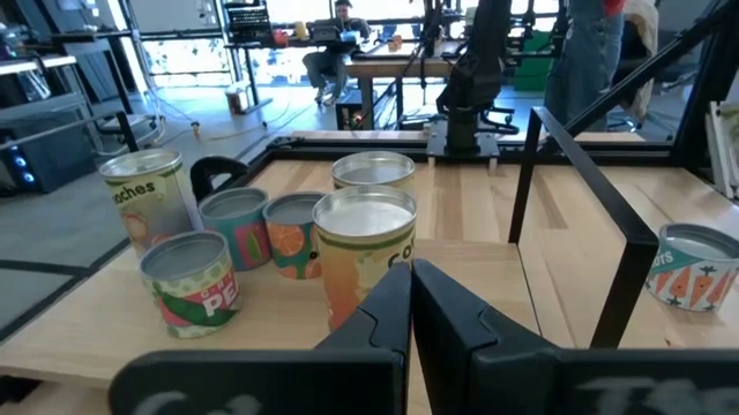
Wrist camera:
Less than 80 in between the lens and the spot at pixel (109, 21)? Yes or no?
No.
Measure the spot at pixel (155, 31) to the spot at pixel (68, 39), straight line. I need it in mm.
That's roughly 1084 mm.
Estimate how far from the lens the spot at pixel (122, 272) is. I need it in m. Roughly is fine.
Estimated at 0.36 m.
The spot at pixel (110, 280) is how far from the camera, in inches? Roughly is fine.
14 in.
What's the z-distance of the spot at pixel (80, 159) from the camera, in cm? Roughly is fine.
Maybe 285 cm.
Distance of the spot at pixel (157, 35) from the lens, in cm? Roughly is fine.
398 cm from the camera.
